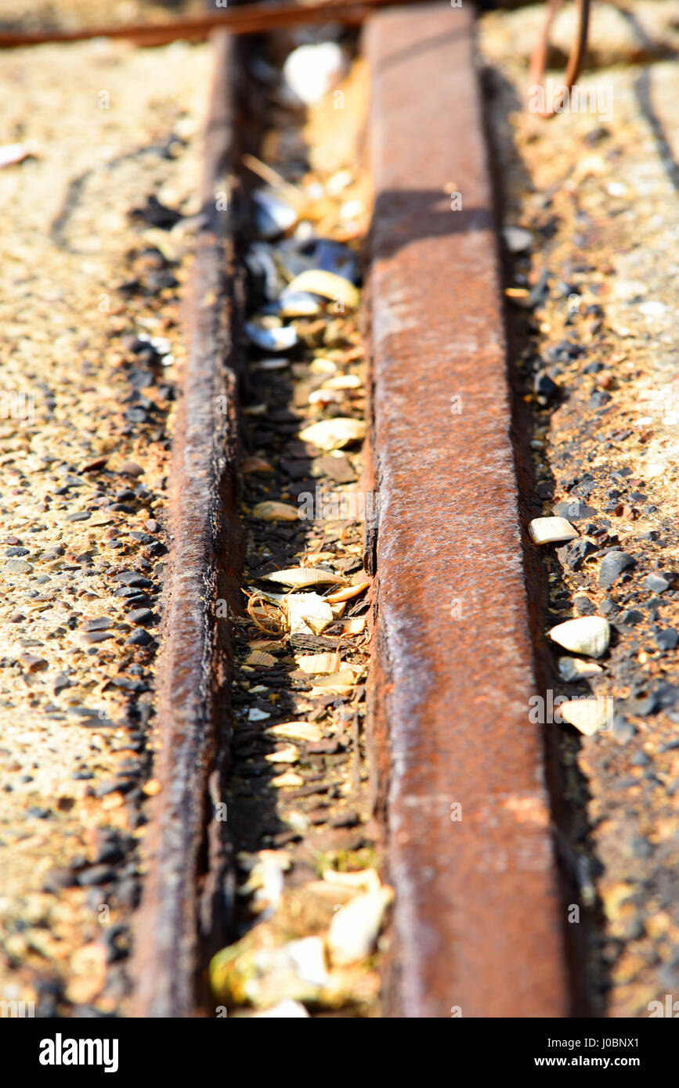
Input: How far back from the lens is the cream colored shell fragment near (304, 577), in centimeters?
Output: ~65 centimeters
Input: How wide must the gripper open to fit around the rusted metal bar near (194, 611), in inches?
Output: ~1 inch
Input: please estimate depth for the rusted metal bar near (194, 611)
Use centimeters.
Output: ~59 centimeters
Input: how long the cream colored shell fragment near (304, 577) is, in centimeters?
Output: ~4 centimeters
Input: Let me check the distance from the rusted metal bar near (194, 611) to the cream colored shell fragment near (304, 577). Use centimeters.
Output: ~7 centimeters
